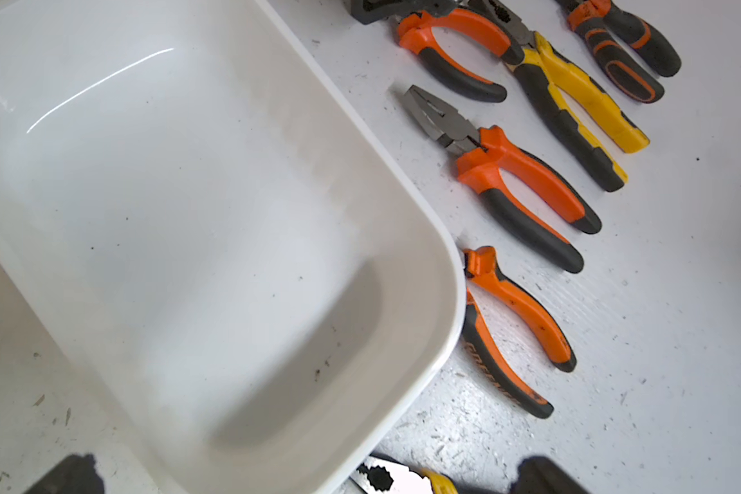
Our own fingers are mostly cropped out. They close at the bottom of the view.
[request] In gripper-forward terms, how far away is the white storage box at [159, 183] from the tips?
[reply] 6.9 inches
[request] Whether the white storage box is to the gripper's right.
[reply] no
